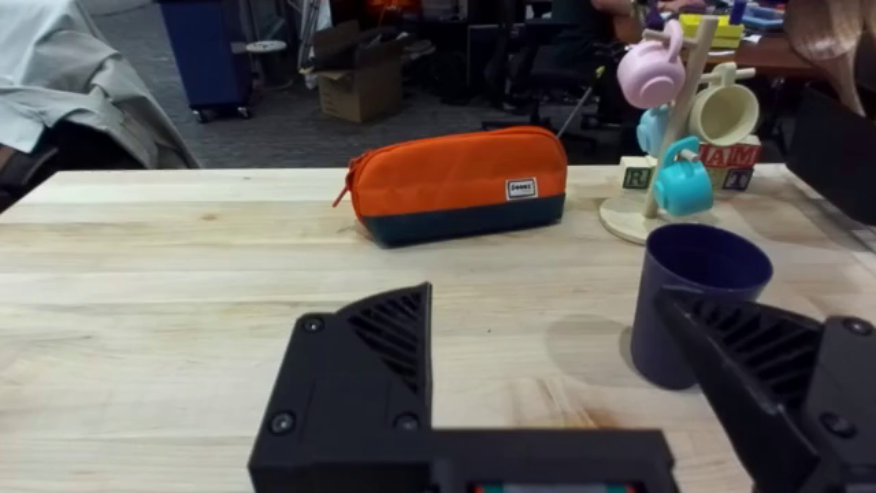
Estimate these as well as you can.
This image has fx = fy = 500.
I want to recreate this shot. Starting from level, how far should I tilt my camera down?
about 35°
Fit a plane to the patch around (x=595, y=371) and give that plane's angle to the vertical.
about 90°
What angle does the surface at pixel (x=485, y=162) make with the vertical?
about 18°
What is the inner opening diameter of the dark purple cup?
about 6.8 centimeters
